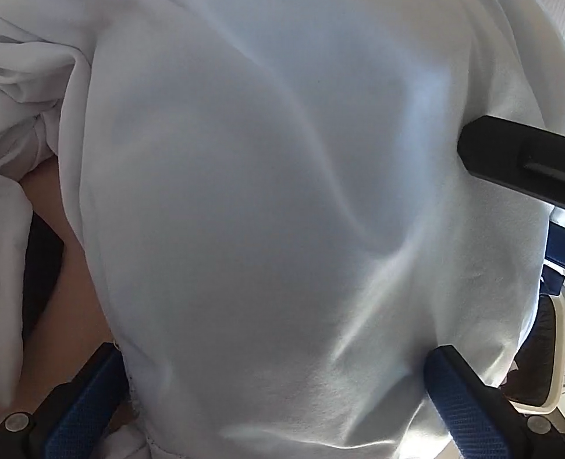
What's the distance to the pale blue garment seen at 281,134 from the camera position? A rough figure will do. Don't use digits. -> Three inches.
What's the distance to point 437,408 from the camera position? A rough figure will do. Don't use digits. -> Four inches.
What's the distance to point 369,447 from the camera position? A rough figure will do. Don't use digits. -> Four inches.
